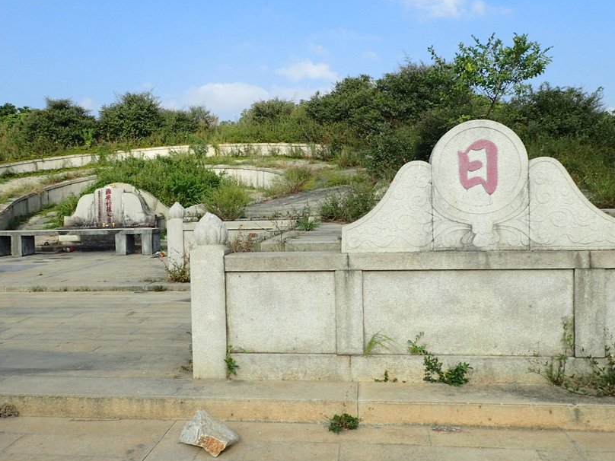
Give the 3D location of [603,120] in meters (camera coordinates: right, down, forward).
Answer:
(10.83, -4.02, 22.00)

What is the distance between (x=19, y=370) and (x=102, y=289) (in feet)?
15.0

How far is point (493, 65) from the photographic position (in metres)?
16.5

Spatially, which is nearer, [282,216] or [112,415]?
[112,415]

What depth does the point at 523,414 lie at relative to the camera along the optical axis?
3.82 meters

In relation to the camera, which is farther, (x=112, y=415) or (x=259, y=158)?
(x=259, y=158)

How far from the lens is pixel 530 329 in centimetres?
421

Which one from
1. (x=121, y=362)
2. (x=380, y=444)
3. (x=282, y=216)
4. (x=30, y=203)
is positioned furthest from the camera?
(x=30, y=203)

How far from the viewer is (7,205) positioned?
17339 millimetres

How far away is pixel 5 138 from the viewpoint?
2587 centimetres

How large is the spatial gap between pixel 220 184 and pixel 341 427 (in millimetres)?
16435

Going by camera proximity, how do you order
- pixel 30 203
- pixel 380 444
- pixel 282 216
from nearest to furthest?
pixel 380 444
pixel 282 216
pixel 30 203

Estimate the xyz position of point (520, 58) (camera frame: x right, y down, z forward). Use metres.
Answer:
(5.78, -4.66, 16.23)

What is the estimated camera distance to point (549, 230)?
4.21 meters

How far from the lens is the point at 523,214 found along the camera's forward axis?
4226 mm

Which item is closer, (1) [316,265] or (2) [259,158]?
(1) [316,265]

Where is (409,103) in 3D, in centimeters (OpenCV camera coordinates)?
(446, -561, 2616)

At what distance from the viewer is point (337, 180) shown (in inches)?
800

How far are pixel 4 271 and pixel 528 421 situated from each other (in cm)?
1115

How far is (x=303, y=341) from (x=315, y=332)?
12cm

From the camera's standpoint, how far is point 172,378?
15.0 feet

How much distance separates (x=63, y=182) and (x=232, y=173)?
653 cm

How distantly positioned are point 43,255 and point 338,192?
7892 millimetres
